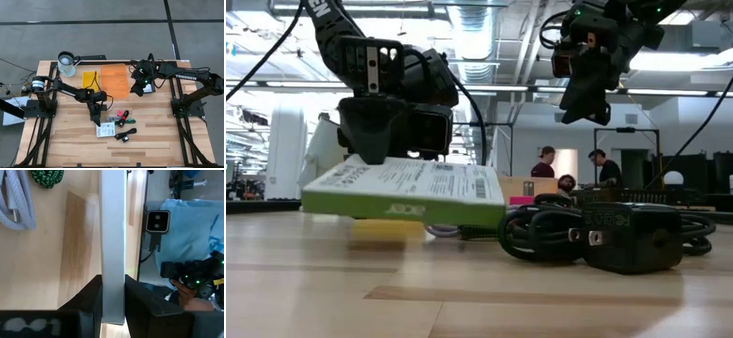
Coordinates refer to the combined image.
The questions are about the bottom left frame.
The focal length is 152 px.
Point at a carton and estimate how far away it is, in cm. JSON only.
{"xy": [112, 244], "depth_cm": 8.6}
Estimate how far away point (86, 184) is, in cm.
15.4
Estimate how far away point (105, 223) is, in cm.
8.4
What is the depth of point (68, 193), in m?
0.14
